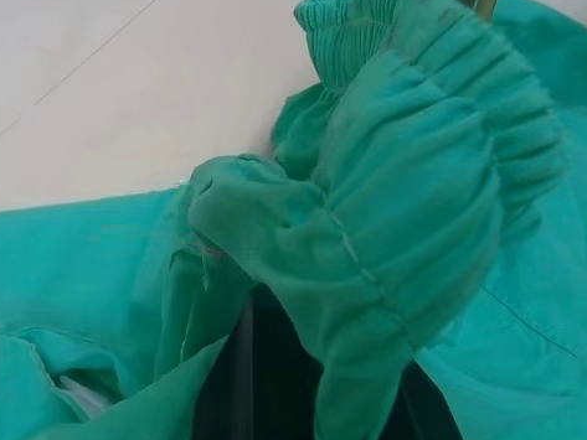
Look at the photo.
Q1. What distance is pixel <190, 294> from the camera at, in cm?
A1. 10.7 cm from the camera.

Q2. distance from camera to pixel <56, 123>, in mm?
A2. Depth: 253 mm.

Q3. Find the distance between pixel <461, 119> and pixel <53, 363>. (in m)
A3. About 0.129 m, straight-line.

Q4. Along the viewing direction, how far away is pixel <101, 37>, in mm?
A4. It's roughly 308 mm from the lens.

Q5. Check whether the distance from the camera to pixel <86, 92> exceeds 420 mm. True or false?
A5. False.

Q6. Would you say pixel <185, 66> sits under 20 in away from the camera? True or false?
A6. True.

